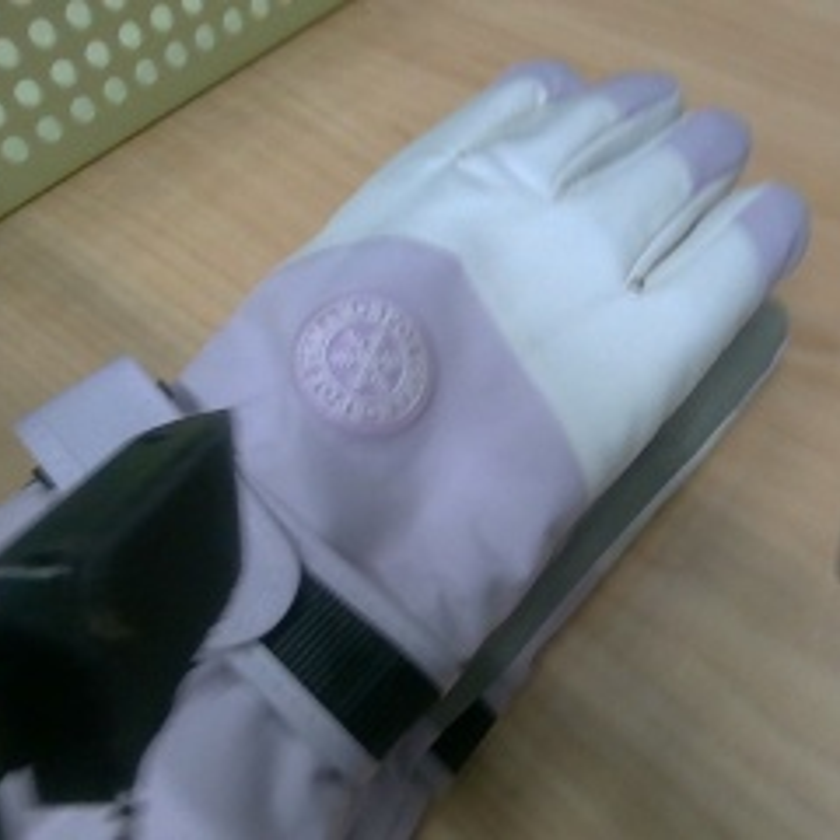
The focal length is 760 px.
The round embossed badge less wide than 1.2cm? No
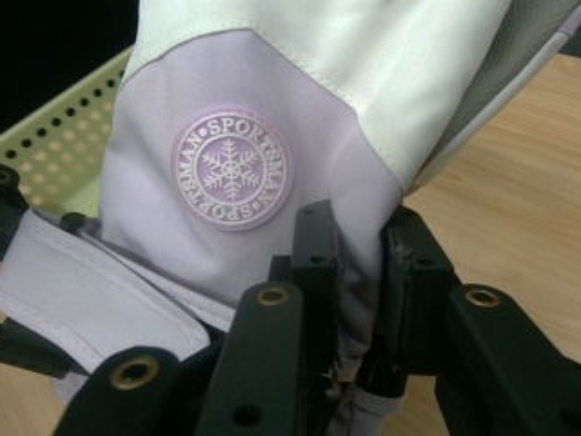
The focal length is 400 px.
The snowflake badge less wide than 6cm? Yes
